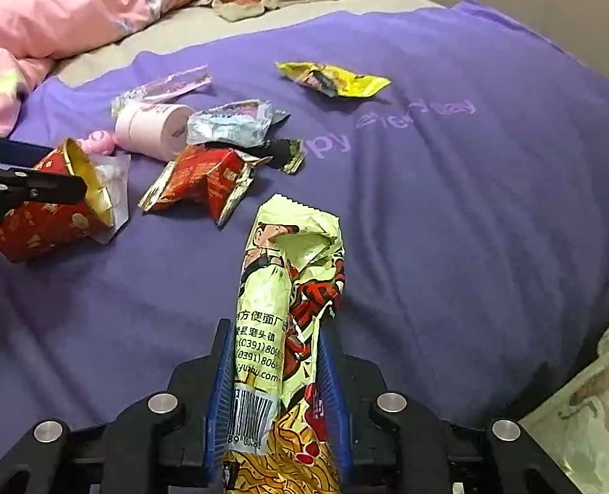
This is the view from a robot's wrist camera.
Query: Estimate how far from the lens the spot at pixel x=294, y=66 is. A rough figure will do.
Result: 39 cm
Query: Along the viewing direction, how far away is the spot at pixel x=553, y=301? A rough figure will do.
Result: 20 cm
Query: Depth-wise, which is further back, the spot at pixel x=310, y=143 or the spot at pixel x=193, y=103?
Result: the spot at pixel x=193, y=103
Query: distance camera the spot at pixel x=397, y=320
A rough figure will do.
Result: 19 cm
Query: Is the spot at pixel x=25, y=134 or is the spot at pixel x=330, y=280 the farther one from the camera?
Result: the spot at pixel x=25, y=134
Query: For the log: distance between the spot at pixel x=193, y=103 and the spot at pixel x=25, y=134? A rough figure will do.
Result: 24 cm
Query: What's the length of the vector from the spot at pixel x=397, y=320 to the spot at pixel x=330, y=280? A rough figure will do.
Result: 7 cm
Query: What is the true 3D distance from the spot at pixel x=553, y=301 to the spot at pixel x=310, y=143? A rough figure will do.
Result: 22 cm
